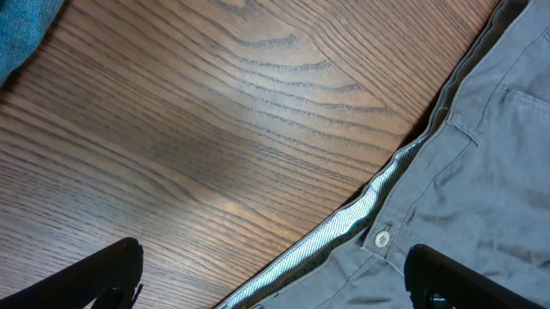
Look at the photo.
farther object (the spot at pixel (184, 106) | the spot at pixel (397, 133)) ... spot at pixel (397, 133)
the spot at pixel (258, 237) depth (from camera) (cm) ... 22
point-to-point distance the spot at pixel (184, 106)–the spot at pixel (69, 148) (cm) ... 7
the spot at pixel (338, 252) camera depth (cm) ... 24
